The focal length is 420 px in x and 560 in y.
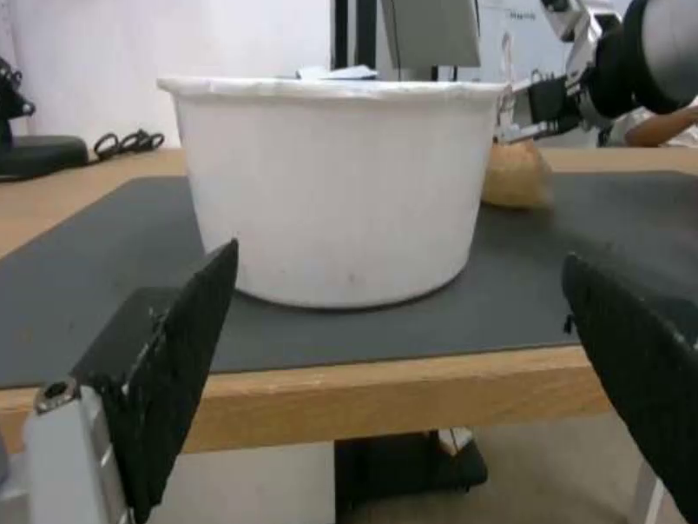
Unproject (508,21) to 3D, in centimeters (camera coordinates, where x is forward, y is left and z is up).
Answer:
(273.8, -105.5, 119.1)

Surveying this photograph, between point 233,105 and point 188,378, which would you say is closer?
point 188,378

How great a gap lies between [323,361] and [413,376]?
49 mm

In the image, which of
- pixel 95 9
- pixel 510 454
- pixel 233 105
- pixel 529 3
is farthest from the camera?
pixel 529 3

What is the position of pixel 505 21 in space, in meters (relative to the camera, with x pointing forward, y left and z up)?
(2.736, -1.037, 1.189)

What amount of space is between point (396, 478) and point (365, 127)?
1.111 meters

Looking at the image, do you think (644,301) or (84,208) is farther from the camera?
(84,208)

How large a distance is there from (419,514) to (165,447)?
47.24 inches

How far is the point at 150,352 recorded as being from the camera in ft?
0.284

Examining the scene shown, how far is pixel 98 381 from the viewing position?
80mm

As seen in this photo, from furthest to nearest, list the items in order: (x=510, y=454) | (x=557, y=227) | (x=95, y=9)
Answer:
(x=510, y=454)
(x=95, y=9)
(x=557, y=227)

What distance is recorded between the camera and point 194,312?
106 mm

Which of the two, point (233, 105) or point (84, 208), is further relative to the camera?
point (84, 208)

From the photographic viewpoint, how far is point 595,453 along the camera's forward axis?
1324 millimetres

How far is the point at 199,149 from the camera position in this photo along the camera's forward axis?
0.240 metres

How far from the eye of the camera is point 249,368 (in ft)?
0.731

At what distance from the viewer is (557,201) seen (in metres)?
0.496

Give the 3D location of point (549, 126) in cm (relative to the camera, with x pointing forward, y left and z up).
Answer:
(41.1, -20.0, 10.1)

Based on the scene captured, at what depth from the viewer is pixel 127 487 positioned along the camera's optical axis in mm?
82

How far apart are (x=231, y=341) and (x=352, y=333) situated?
0.069m

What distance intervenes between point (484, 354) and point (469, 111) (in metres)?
0.105

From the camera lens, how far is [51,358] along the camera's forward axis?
219 millimetres

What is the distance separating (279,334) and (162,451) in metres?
0.154
